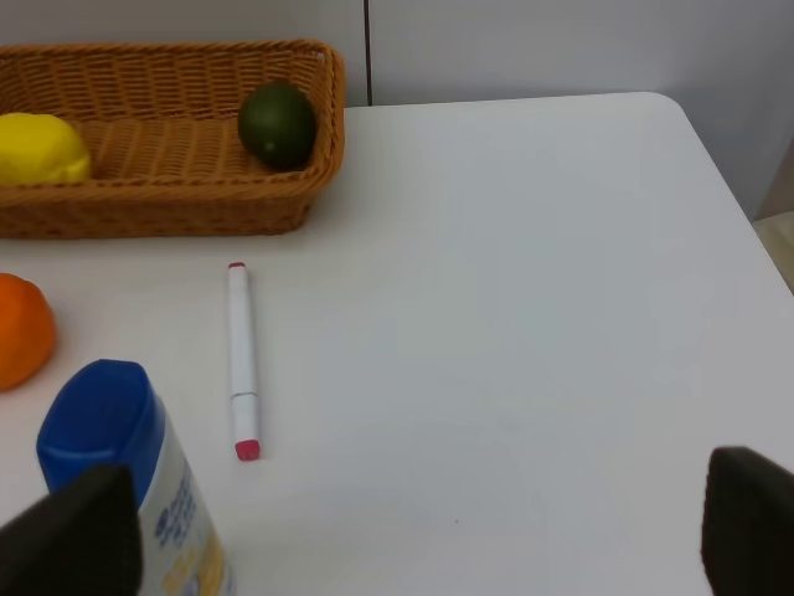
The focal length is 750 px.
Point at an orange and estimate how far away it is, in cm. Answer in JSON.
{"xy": [21, 328], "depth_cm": 43.3}
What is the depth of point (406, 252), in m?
0.533
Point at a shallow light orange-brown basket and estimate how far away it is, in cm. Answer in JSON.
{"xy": [161, 210], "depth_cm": 50.9}
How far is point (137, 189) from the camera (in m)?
0.486
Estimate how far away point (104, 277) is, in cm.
51.4
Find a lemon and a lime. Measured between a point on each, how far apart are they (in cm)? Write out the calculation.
Lemon: at (39, 149), depth: about 52.3 cm
Lime: at (277, 123), depth: about 54.5 cm
Difference across the image: about 16.0 cm
Depth difference = 54.5 - 52.3 = 2.2 cm
Straight-line distance = sqrt(difference across the image^2 + depth difference^2) = sqrt(16.0^2 + 2.2^2) = 16.2 cm
